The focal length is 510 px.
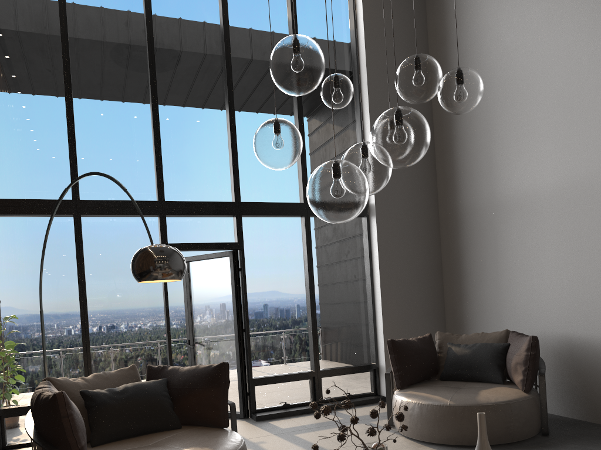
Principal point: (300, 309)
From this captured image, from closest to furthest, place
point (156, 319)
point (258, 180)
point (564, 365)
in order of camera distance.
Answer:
point (564, 365) < point (156, 319) < point (258, 180)

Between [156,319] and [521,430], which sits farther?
[156,319]

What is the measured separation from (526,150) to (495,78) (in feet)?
3.19

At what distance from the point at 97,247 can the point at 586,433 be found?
5.07m

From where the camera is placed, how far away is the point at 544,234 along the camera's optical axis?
5.22 metres

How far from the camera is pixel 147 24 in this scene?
5557 mm

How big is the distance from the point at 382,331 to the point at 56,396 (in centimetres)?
425

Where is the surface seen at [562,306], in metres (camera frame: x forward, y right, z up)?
(5.07, 2.59, 0.02)

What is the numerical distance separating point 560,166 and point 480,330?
205 cm

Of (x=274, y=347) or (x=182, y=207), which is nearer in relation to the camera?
(x=182, y=207)

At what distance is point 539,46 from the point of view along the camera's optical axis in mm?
5130

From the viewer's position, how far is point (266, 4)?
6.18 metres

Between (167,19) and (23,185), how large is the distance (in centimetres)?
245

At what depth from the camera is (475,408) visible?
14.1ft

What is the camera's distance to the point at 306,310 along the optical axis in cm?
632

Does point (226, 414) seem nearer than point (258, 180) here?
Yes

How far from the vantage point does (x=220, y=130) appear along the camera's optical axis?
19.5ft

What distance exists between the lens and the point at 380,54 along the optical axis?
646cm

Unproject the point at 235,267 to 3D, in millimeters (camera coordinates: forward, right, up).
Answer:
(5988, -756, 479)

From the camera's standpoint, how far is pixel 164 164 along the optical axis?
571 centimetres

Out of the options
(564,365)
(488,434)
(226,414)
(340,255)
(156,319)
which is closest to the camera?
(226,414)

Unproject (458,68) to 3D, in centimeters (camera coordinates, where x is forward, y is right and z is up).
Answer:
(212, 65, 99)

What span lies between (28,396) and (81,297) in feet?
3.67
